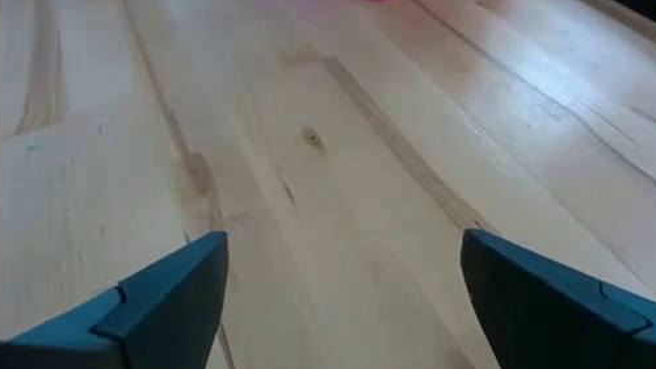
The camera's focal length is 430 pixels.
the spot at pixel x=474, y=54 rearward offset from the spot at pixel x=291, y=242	3.6 in
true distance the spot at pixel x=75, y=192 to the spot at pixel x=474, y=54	10.4 in
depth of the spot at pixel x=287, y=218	8.4 in
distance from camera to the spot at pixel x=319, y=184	8.9 in
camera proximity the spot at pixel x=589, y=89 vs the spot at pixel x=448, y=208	the spot at pixel x=448, y=208
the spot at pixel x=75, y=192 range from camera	8.8 in
